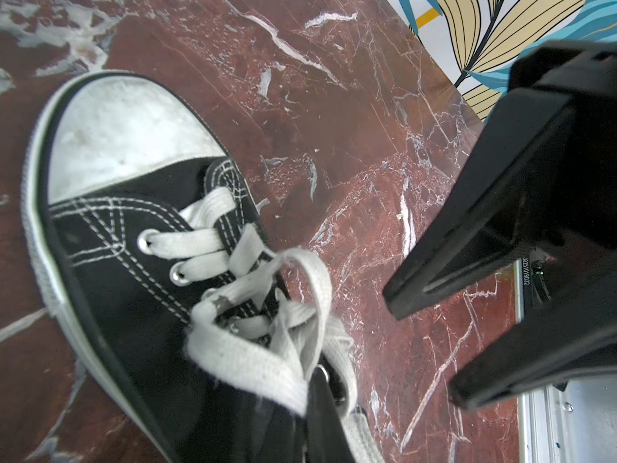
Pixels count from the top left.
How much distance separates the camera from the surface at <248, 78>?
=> About 20.6 cm.
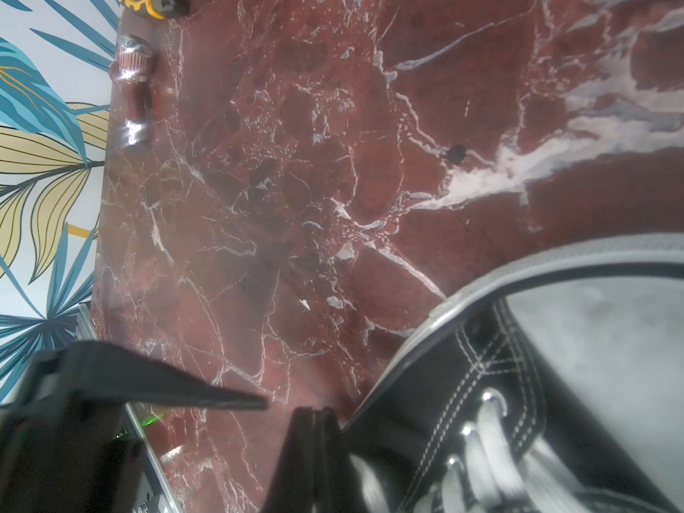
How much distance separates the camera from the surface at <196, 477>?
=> About 30.9 cm.
